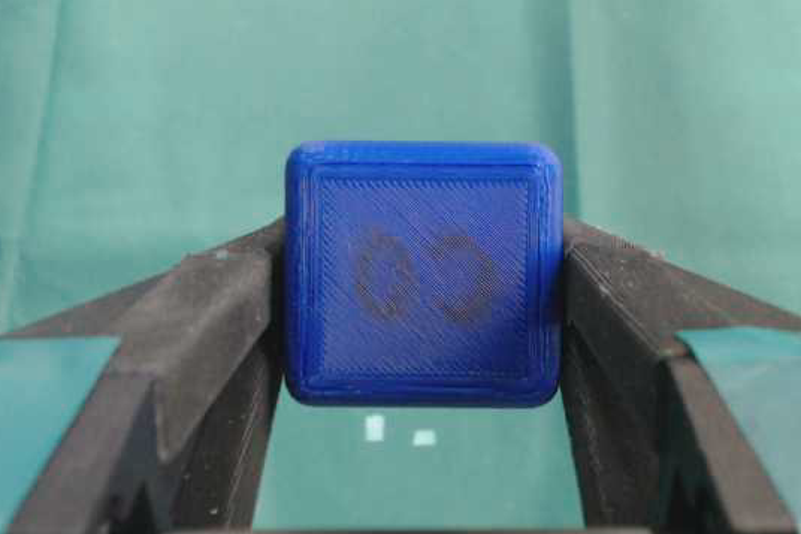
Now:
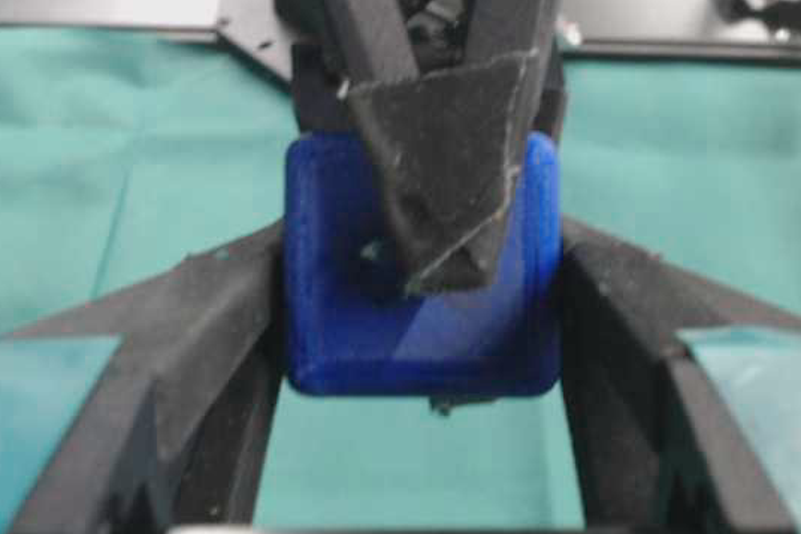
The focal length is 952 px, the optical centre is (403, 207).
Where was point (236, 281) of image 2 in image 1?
on the gripper
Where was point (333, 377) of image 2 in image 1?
moved
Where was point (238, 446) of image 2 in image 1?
on the gripper
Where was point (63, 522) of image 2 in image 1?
on the gripper
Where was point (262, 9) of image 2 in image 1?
out of view
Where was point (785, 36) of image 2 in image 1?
out of view
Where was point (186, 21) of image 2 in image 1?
out of view
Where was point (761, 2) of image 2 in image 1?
out of view
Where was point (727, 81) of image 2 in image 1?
out of view
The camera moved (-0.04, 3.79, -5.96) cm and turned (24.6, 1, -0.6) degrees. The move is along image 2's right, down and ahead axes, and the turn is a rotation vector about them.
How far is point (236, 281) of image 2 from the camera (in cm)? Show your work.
Same point in image 1: it moves with the camera, so can't triangulate
Depth ≈ 12.8 cm
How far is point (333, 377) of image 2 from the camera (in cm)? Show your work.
Same point in image 1: it moved, so can't triangulate
Depth ≈ 14.3 cm
